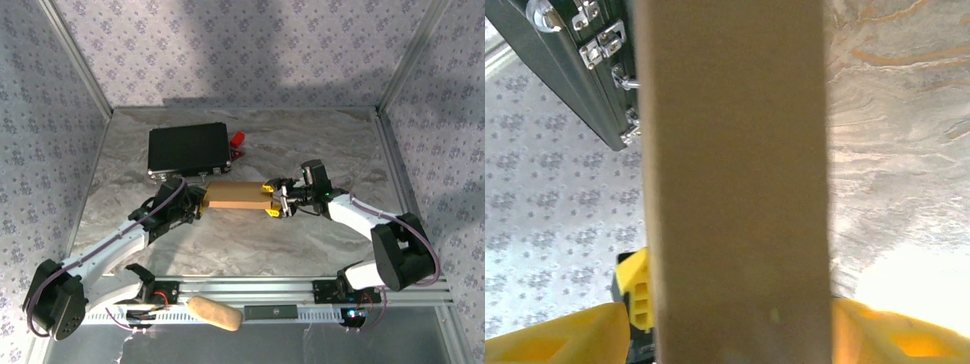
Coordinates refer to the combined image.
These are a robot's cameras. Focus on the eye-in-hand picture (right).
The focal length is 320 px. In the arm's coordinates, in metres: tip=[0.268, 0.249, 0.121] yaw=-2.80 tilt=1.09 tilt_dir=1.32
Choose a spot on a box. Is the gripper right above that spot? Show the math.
Box: at (736, 187)
Spot straight below the gripper: (936, 98)
Gap right in the picture ≈ -0.020 m
Gap up in the picture ≈ 0.026 m, after correcting for the viewing angle (in raw pixels, the point is below the landing spot)
Picture right, in the arm's axes = (cos(yaw), sin(yaw)) = (cos(-2.80), sin(-2.80)) = (-0.942, -0.335)
Picture up, in the arm's axes = (-sin(yaw), cos(yaw)) = (0.335, -0.942)
Move = gap right × picture right + gap up × picture up = -0.020 × (-0.942, -0.335) + 0.026 × (0.335, -0.942) = (0.028, -0.018) m
Goal = tip + move = (0.268, 0.249) + (0.028, -0.018) = (0.296, 0.231) m
Distance to move = √(0.028² + (-0.018)²) = 0.033 m
Lined up (within 0.02 m)? 0.033 ≥ 0.02, so no
